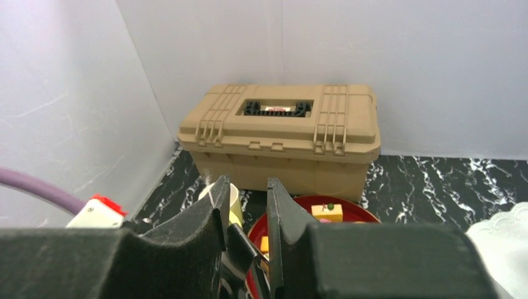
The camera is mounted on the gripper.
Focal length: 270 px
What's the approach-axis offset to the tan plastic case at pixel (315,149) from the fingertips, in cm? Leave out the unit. 26.1
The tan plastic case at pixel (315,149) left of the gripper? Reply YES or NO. NO
